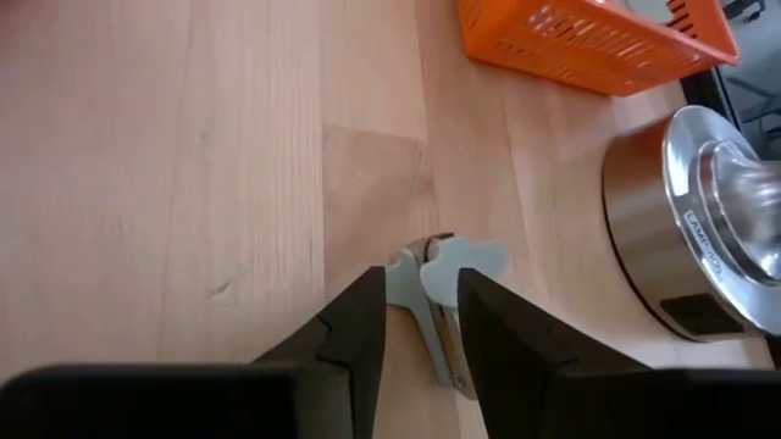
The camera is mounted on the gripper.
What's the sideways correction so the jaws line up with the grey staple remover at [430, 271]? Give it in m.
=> right 0.002
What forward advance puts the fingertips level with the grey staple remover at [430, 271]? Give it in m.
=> 0.013
